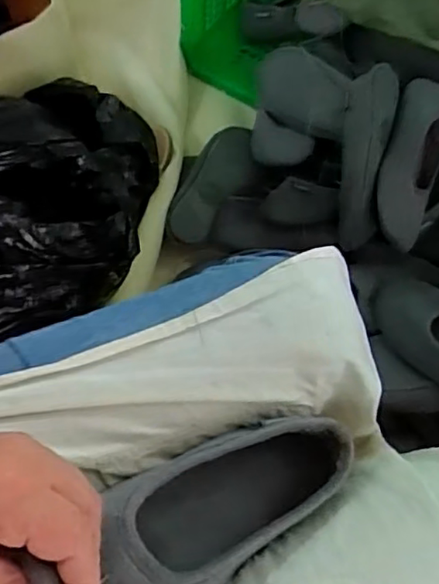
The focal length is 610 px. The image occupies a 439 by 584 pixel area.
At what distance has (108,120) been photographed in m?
0.771

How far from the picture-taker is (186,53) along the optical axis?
0.996 metres

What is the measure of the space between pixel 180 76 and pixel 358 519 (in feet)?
2.751

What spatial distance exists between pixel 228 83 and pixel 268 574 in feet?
2.790

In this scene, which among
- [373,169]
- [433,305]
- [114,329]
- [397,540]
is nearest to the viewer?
[397,540]

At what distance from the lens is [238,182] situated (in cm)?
89.0

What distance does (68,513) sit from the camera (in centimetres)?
27.3

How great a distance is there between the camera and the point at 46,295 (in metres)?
0.604

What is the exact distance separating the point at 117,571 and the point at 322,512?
0.134m

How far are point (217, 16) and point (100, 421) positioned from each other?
0.818 metres

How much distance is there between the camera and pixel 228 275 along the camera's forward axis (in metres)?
0.423

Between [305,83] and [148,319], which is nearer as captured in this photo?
[148,319]

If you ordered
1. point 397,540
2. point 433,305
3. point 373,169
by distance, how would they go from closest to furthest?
point 397,540, point 433,305, point 373,169

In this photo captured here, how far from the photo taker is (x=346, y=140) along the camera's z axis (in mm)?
814

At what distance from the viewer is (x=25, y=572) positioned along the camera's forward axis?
0.913 ft

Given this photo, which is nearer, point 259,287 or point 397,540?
point 397,540

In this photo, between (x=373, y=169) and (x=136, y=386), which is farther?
(x=373, y=169)

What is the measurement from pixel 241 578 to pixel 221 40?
874 mm

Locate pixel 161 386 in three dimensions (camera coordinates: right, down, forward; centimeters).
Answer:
(-3.6, 5.8, 38.2)

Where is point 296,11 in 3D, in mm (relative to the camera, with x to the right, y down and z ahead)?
(122, -446, 949)

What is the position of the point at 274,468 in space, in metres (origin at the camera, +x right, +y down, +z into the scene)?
(0.036, 0.116, 0.408)

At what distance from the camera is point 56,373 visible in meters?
0.383

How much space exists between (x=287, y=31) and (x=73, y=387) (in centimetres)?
82.6
